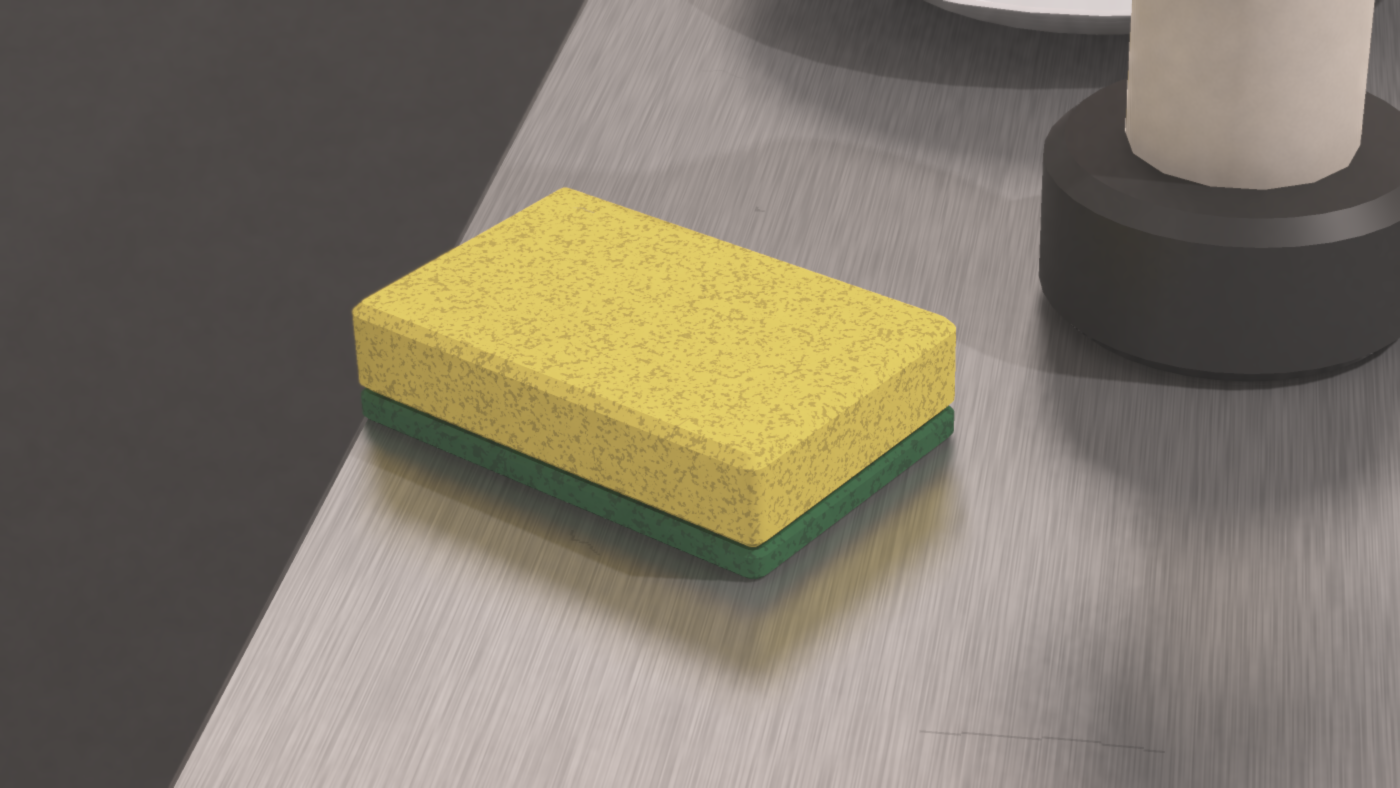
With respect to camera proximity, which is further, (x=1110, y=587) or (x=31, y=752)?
(x=31, y=752)

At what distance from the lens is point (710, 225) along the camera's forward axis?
61.5cm

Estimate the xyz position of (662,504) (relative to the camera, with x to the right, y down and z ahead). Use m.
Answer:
(-0.007, 0.019, 0.505)

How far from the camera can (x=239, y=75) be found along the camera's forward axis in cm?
251.6

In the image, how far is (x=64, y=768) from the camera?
1.682m

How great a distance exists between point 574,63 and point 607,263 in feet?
0.495

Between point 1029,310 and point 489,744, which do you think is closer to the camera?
point 489,744

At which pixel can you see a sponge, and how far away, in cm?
(659, 377), 51.1 cm

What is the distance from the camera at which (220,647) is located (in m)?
1.781

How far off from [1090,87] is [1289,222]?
14.1cm

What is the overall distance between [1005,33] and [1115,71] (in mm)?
33

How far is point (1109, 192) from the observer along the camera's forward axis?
54.8 centimetres

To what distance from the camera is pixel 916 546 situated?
508 millimetres

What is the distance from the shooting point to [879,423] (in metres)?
0.515

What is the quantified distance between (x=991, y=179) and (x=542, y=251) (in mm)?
122

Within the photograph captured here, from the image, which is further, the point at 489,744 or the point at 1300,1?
the point at 1300,1

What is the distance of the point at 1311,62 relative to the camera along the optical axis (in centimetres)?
53.4

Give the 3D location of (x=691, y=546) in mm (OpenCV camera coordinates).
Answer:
(-1, 27, 505)
